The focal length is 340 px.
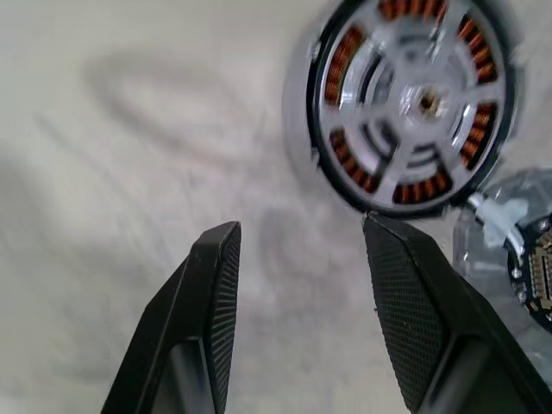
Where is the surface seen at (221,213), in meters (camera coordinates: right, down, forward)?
(-0.021, 0.003, 0.140)

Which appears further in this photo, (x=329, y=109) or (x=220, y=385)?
(x=329, y=109)

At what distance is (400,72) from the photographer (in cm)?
11.9

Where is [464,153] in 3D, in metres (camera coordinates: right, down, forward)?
(0.073, -0.021, 0.128)

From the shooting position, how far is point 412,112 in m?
0.122

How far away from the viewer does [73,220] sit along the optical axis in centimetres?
12.6

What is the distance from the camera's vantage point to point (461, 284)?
0.068 meters

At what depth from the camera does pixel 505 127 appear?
0.128 m

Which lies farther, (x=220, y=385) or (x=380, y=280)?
(x=380, y=280)

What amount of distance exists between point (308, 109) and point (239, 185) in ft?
0.133

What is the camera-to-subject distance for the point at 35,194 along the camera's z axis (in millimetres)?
122

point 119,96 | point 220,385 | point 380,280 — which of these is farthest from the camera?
point 119,96

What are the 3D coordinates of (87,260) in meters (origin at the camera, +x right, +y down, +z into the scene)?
(-0.071, 0.021, 0.130)

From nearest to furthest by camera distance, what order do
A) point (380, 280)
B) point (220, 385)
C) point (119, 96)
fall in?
point (220, 385) < point (380, 280) < point (119, 96)

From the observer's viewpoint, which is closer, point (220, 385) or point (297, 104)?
point (220, 385)

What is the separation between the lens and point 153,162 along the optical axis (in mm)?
128

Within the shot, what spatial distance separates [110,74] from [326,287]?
0.125 metres

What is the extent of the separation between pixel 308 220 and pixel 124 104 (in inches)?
3.38

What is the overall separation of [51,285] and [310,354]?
117 millimetres

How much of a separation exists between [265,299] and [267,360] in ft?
0.101

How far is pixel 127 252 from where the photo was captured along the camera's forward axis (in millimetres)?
133

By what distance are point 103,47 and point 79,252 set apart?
0.074 m

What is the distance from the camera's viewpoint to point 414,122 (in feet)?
0.404
